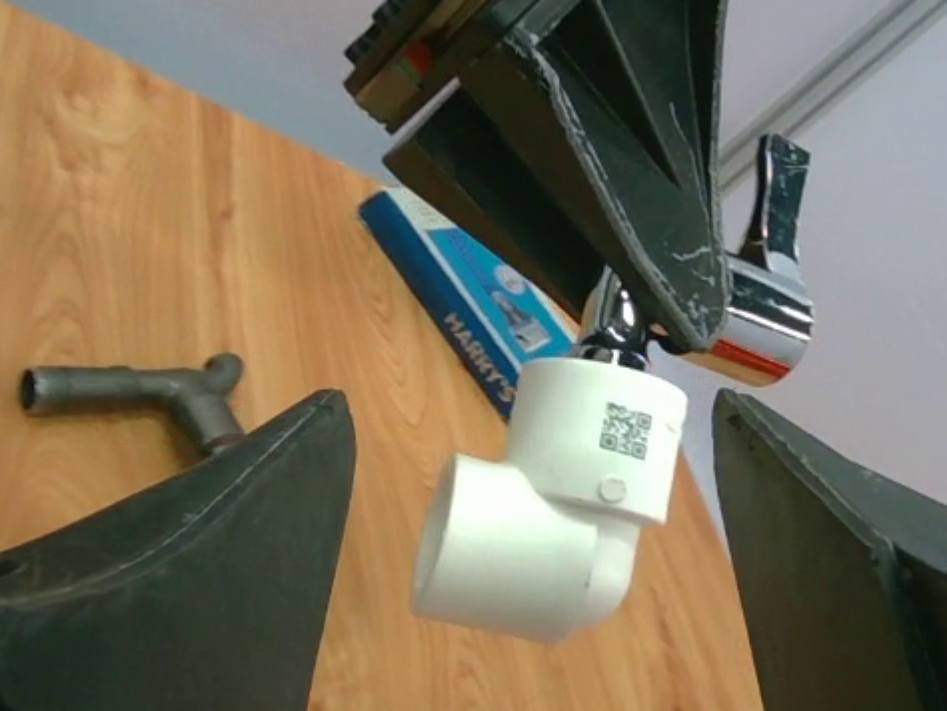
The left/right displacement of the dark grey faucet at (132, 390) relative to the tool tip is 17.7 cm to the left.
Right now, the white elbow at (552, 510) is 3.2 cm from the gripper tips.
The remaining forward travel before the fingers are even with the dark grey faucet at (132, 390) is 13.6 cm.
